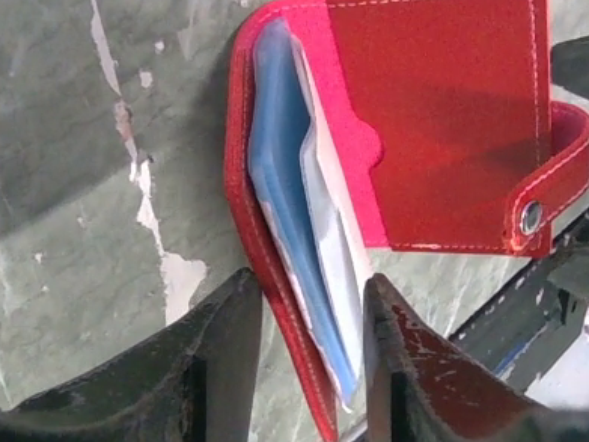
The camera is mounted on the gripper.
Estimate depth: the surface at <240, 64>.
Estimated at 17.3 cm.

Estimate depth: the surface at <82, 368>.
Estimated at 18.9 cm.

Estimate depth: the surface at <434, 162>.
Estimated at 19.7 cm.

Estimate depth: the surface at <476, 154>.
Estimated at 18.9 cm.

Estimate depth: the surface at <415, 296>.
Estimated at 30.6 cm.

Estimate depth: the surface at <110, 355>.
Estimated at 19.4 cm.

